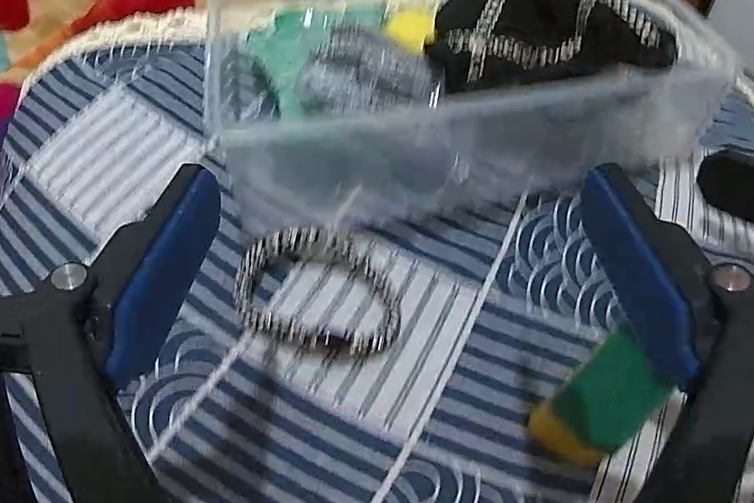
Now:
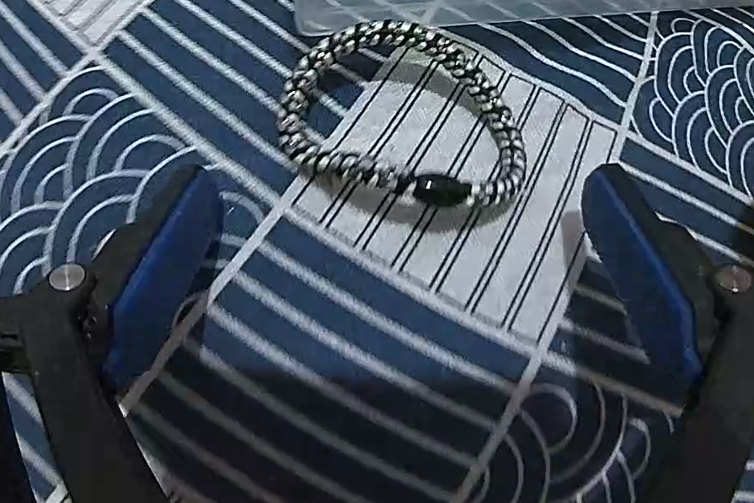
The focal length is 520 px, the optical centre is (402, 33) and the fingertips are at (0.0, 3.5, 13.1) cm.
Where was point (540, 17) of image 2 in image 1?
[426, 209]
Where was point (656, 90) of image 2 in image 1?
[516, 259]
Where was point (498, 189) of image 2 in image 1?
[378, 340]
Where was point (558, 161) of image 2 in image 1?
[428, 318]
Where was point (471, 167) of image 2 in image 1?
[363, 324]
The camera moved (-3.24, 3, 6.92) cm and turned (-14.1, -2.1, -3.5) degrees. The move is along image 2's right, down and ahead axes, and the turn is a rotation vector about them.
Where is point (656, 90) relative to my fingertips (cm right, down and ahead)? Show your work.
Match in image 1: (516, 259)
Lens distortion: too large to triangulate
Estimated depth ≈ 16.3 cm
Right of the camera ≈ 8.8 cm
Down from the camera ≈ 2.0 cm
Offset = (right, down, depth) - fingertips = (8.8, 2.0, 16.3) - (0.0, 3.5, 13.1) = (8.8, -1.5, 3.2) cm
Between the fingers? no
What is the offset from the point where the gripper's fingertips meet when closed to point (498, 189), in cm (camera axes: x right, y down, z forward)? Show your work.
Match in image 1: (378, 340)
Lens distortion: too large to triangulate
Estimated depth ≈ 11.9 cm
Right of the camera ≈ 2.3 cm
Down from the camera ≈ 3.7 cm
Offset = (right, down, depth) - fingertips = (2.3, 3.7, 11.9) - (0.0, 3.5, 13.1) = (2.3, 0.2, -1.2) cm
Between the fingers? maybe
